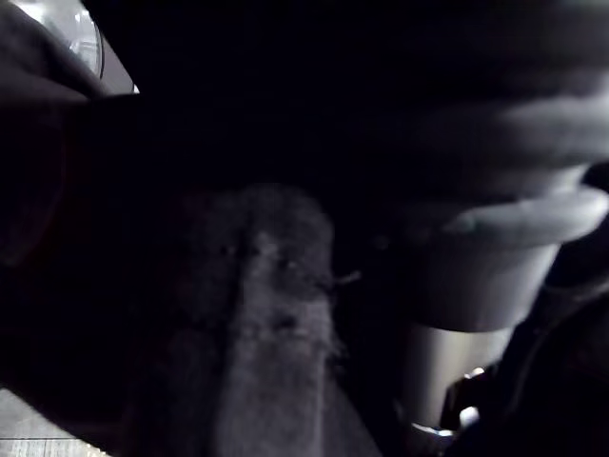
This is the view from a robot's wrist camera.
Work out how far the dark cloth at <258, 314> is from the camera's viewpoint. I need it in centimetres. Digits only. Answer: 7.6
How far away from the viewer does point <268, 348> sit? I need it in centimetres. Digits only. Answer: 7.4
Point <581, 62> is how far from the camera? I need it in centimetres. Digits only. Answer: 6.3
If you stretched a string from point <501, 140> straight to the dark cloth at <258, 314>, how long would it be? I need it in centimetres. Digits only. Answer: 6.6
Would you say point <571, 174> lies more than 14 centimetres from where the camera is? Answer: No.
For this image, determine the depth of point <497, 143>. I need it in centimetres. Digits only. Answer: 5.4
